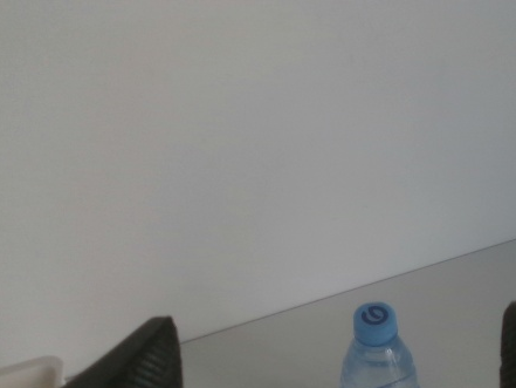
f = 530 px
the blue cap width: 3.1 cm
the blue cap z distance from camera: 38.4 cm
